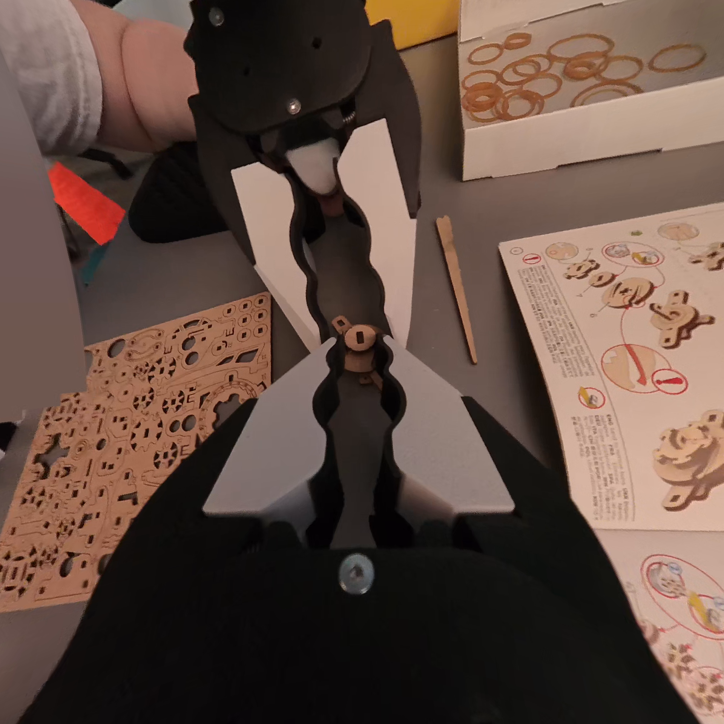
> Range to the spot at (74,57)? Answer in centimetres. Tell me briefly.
It's roughly 23.9 centimetres from the lens.
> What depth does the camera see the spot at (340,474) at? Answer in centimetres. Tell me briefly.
Its depth is about 15.0 centimetres.
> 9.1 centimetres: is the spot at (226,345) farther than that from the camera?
Yes
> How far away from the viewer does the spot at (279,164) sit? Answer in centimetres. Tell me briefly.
The camera is 15.0 centimetres from the spot at (279,164).
